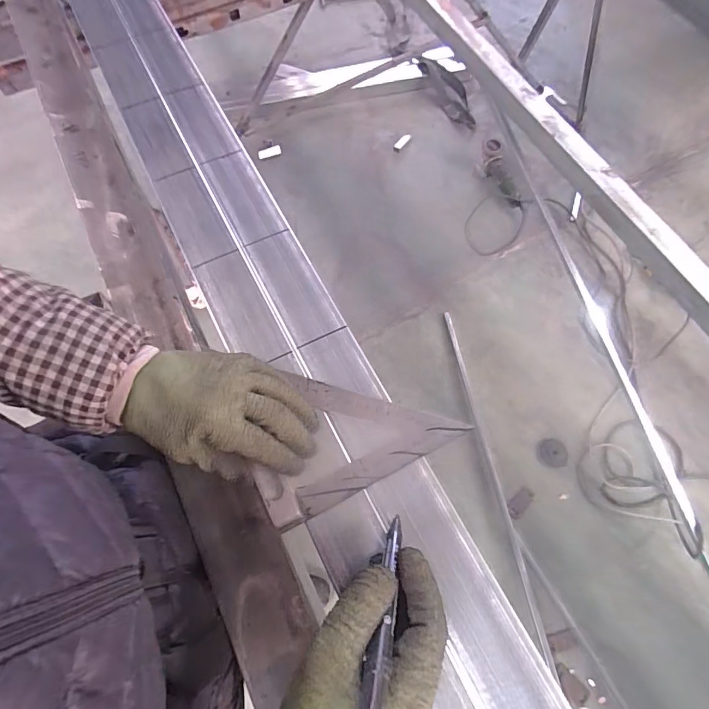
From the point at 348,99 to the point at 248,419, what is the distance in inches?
71.48

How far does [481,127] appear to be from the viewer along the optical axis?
1675 millimetres

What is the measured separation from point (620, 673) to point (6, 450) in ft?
4.56

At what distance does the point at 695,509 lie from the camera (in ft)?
3.84

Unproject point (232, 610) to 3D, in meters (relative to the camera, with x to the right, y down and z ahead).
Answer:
(-0.114, 0.239, 0.401)

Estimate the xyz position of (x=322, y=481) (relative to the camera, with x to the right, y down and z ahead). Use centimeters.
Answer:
(-2.9, 11.3, 37.8)

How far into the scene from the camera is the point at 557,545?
1153mm

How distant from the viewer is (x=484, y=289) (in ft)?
4.81

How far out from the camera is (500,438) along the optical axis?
1.27 metres

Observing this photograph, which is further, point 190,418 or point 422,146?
point 422,146

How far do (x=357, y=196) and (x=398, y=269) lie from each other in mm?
371

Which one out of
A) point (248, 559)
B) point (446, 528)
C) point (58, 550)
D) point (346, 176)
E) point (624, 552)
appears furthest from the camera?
point (346, 176)

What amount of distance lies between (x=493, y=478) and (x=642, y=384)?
54.4cm

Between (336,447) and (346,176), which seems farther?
(346,176)

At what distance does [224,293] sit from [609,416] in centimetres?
124.3

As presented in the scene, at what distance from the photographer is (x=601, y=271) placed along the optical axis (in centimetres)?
148.1

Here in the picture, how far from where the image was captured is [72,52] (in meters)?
0.71

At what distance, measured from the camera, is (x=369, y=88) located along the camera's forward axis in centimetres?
177.3

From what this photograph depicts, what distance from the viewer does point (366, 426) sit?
39.8cm

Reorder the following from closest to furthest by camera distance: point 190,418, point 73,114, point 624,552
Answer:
point 190,418
point 73,114
point 624,552

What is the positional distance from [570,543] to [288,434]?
111.7 cm

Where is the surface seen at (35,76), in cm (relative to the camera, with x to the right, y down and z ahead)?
(-51.8, -45.1, 69.5)

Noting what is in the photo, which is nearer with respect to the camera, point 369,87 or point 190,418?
point 190,418
